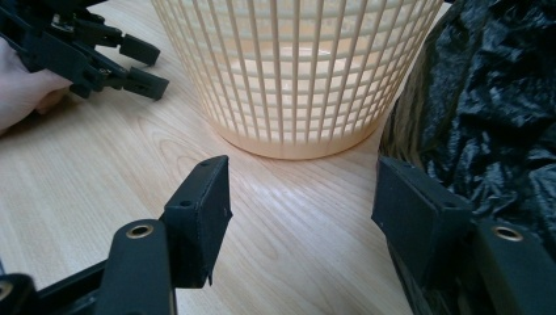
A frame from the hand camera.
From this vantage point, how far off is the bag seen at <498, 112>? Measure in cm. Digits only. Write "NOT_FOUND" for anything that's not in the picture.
9.8

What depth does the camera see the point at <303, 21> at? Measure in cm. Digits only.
14.0

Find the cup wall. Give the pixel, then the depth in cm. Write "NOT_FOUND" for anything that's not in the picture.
NOT_FOUND

